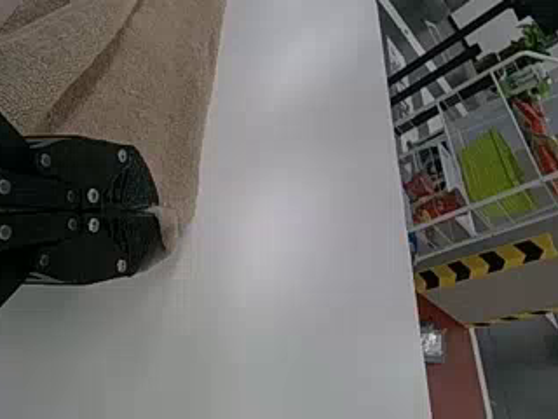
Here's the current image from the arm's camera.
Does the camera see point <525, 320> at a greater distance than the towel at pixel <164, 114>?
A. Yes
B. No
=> A
